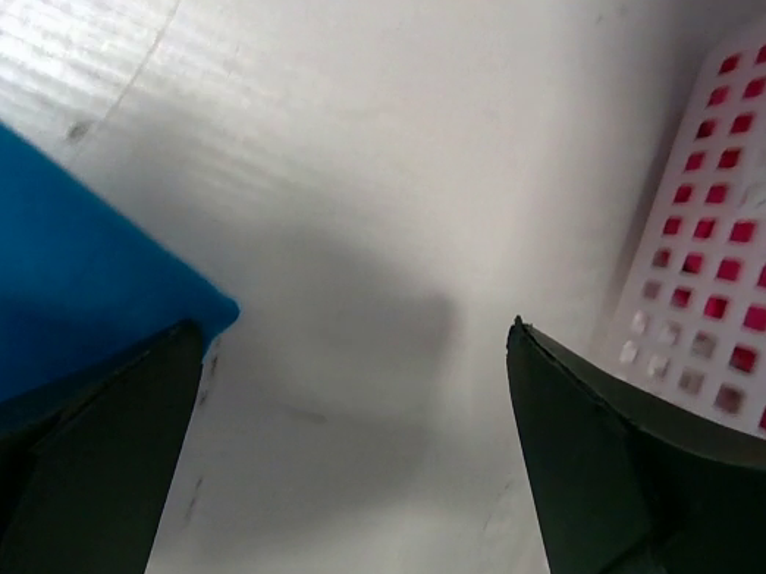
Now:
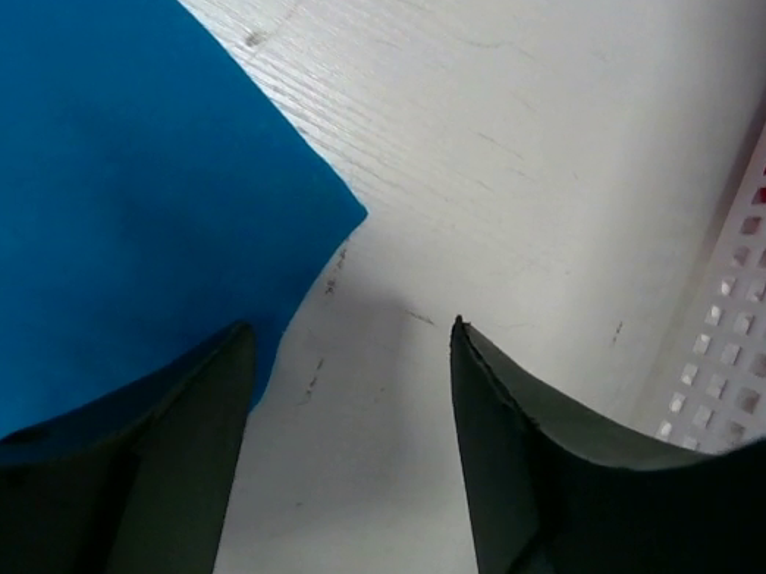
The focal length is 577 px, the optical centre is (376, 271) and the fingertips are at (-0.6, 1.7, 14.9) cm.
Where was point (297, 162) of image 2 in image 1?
[148, 268]
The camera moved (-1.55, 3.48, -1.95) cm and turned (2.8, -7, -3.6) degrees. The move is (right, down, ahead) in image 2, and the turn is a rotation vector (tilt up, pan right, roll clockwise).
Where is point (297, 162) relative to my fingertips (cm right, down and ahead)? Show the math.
In image 1: (148, 268)
Lens distortion: small
With the camera's turn undone = (148, 268) rotated by (-2.8, 7, 3.6) degrees = (226, 284)
Shift in y = 284 − 162 = 122 px
Pixels from centre = 284 − 271 = 13 px
Depth = (focal length × move down − pixels from centre × move ahead) / shift = (577 × 3.48 − 13 × (-1.95)) / 122 = (2007.96 − (-25.35)) / 122 = 2033.31 / 122 = 16.7 cm
Right of the camera = (x − centre x) × depth / focal length = (297 − 376) × 16.7 / 577 = -2.3 cm
Down from the camera = (y − centre y) × depth / focal length = (162 − 271) × 16.7 / 577 = -3.2 cm
From the fingertips = (right, down, depth) − fingertips = (-2.3, -3.2, 16.7) − (-0.6, 1.7, 14.9) = (-1.7, -4.9, 1.8) cm
Between the fingers? no
